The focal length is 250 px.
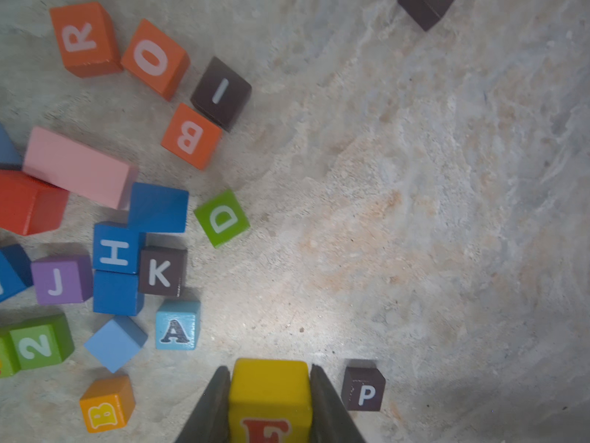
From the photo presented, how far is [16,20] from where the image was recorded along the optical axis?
0.140m

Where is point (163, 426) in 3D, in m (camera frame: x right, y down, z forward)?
(-0.112, 0.163, 0.192)

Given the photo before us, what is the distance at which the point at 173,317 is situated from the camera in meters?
0.164

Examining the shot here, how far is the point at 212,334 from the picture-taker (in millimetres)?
190

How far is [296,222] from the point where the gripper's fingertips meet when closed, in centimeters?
11.2

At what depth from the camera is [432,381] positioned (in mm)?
236

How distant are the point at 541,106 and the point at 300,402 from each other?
0.272 meters

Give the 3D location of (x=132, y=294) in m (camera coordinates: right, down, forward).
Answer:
(-0.114, 0.047, 0.160)

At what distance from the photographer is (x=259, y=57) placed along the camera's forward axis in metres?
0.171

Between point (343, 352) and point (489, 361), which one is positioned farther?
point (489, 361)

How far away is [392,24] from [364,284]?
0.178m

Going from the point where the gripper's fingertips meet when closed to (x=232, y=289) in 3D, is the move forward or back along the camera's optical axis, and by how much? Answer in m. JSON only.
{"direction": "forward", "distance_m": 0.096}

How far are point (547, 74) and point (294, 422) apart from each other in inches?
11.27

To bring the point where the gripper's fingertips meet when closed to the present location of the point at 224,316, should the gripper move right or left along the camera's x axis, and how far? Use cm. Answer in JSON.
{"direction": "left", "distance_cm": 4.7}

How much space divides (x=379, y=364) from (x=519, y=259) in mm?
148

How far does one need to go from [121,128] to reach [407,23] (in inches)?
8.21

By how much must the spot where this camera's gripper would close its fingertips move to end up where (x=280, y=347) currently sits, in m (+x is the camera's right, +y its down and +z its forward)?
(-0.003, 0.045, 0.110)

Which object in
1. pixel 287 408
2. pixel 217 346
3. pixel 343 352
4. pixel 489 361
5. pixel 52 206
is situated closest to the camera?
pixel 287 408

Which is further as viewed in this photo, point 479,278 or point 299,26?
point 479,278

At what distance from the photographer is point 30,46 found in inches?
5.62

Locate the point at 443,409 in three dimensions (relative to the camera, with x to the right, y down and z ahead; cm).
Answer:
(14.0, 16.8, 24.3)

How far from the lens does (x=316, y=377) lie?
0.273 feet

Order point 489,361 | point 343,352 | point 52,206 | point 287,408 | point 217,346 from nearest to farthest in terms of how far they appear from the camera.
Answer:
point 287,408 < point 52,206 < point 217,346 < point 343,352 < point 489,361

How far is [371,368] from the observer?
0.724ft

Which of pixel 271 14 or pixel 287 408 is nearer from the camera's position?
pixel 287 408

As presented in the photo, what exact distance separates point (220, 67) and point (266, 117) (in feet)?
0.133

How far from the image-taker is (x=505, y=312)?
240 millimetres
